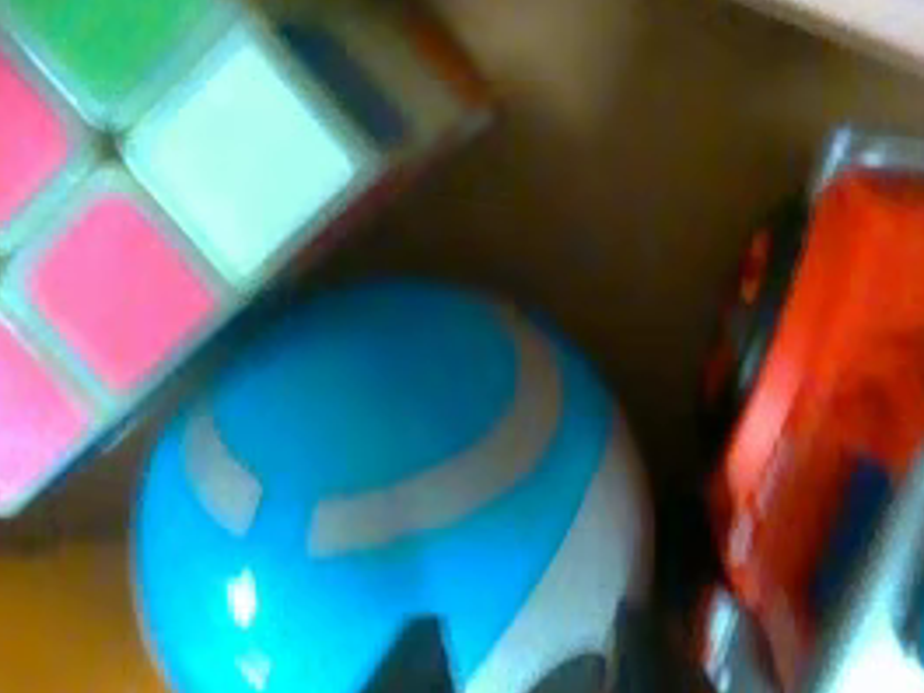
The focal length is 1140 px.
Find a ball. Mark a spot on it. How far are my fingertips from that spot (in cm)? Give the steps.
Where the fingertips would meet: pixel (501, 675), depth ≈ 9.5 cm
Ball: pixel (393, 467), depth ≈ 12.2 cm
Ahead = object depth − fingertip depth = 12.2 − 9.5 = 2.7 cm
Right of the fingertips ≈ -1.2 cm
Down from the fingertips ≈ -1.2 cm
Straight-line distance = √(ahead² + right² + down²) = √(2.7² + (-1.2)² + (-1.2)²) = 3.2 cm
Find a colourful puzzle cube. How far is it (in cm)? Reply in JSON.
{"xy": [36, 85], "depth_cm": 11.6}
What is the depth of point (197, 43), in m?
0.113
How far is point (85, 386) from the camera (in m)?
0.122
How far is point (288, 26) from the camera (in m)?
0.116
